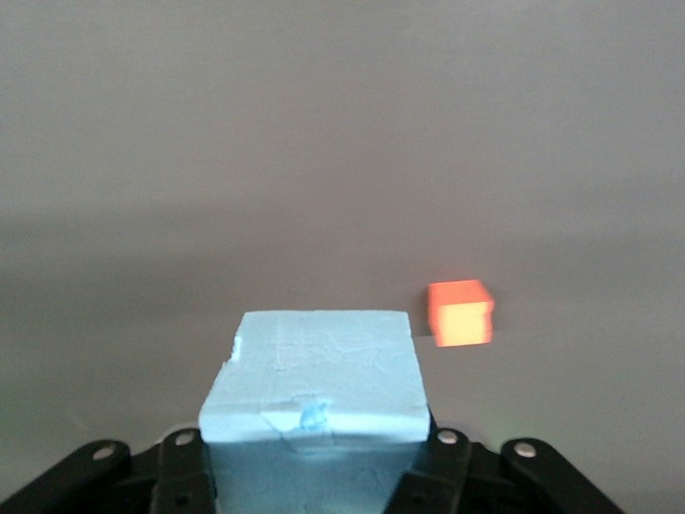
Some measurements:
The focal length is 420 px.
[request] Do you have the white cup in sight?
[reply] no
[request] Need depth of point (492, 156) from the camera. Tell me briefly.
[reply] 50.3 cm or so.
[request] Is point (613, 146) more distant from the camera than 70 cm?
[reply] no
[request] Give the pixel coordinates of an orange block.
[reply] (460, 313)
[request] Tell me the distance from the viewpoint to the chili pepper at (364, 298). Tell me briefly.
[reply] I can't find the chili pepper in this picture.
